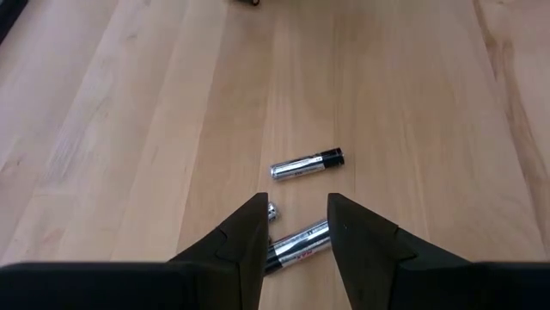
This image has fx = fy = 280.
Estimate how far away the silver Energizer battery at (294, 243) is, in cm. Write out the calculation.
True size ≈ 1.3 cm
Edges: (290, 235), (301, 259)
Size in pixels = √((301 − 290)² + (259 − 235)²) = 26 px
Distance = focal length × true size / size in pixels = 280 × 1.3 / 26 = 14.0 cm
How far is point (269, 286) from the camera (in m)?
0.14
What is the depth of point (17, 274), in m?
0.03
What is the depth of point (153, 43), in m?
0.26
